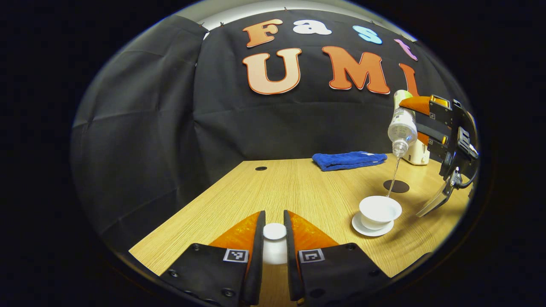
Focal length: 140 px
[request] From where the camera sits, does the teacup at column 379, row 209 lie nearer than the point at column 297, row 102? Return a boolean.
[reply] True
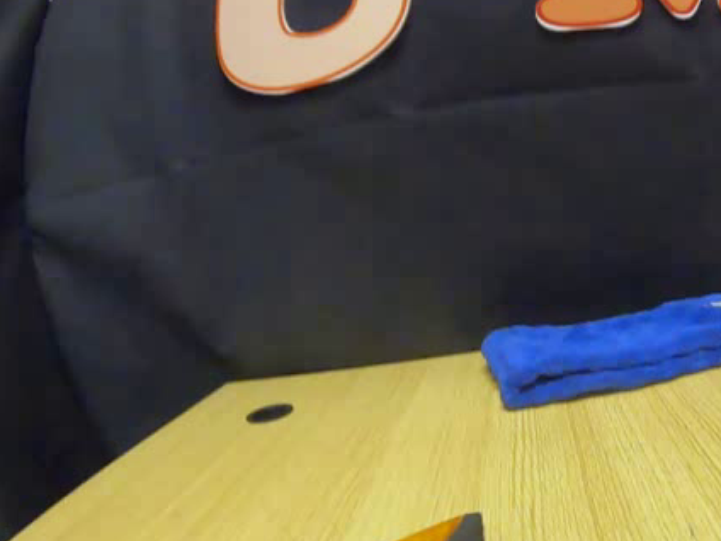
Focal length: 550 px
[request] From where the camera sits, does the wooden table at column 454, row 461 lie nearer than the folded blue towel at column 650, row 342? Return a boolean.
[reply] True
